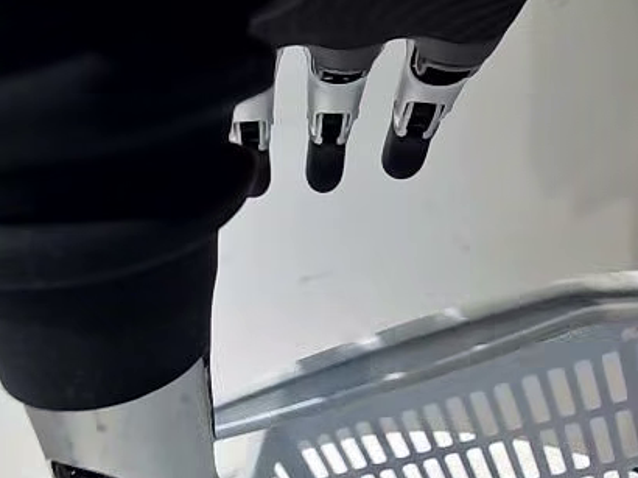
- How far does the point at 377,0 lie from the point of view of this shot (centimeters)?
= 6.2
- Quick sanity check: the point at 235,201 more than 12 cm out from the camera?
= Nope
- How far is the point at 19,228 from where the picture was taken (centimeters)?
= 5.1
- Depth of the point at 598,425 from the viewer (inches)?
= 13.2
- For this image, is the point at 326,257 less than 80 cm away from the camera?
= Yep
